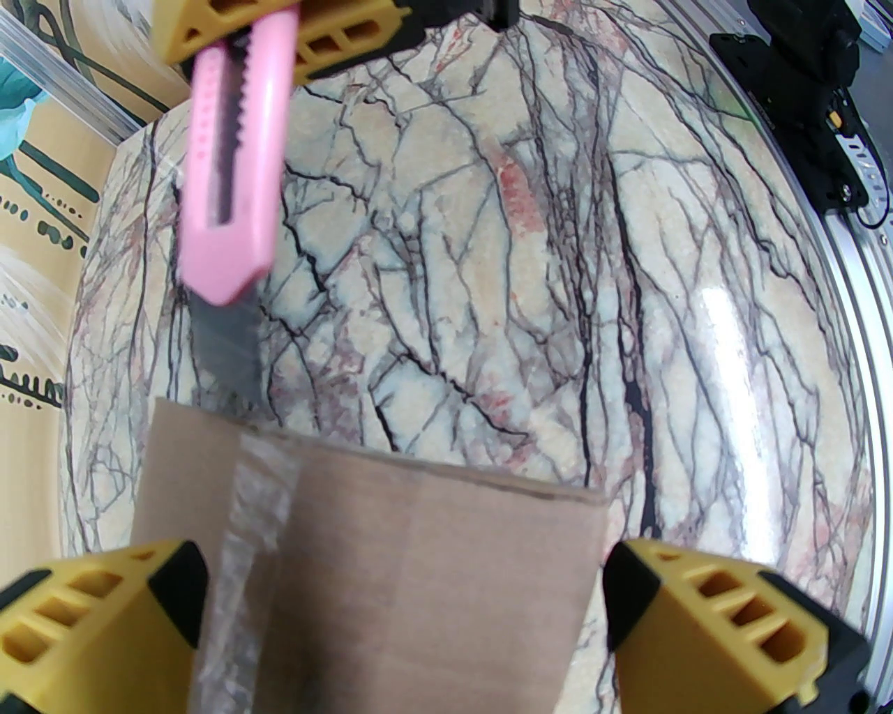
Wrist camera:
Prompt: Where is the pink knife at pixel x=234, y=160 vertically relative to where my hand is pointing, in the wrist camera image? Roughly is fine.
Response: Jog 76mm up.

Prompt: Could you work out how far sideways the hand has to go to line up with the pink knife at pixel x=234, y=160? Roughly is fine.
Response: Should be 33mm left.

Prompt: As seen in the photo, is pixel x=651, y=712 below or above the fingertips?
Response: Pixel x=651, y=712 appears below the fingertips in the photo.

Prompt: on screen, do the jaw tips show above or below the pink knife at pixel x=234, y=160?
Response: The jaw tips appear below the pink knife at pixel x=234, y=160 in the photo.

